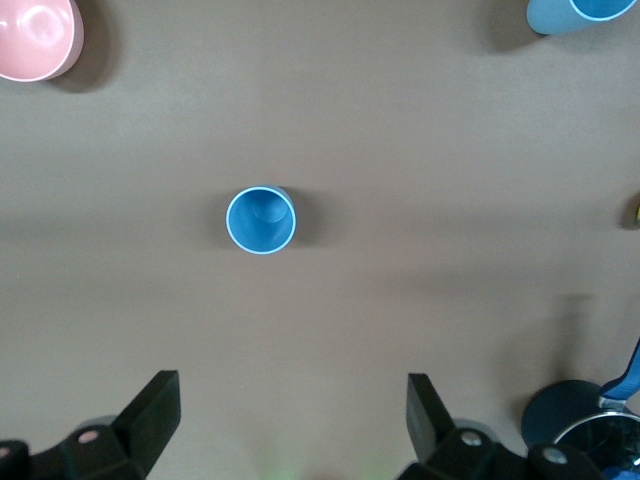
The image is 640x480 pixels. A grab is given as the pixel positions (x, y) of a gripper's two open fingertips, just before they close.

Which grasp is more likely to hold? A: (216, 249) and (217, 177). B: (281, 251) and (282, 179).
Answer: B

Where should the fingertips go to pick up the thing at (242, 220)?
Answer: [[232, 194], [295, 237]]

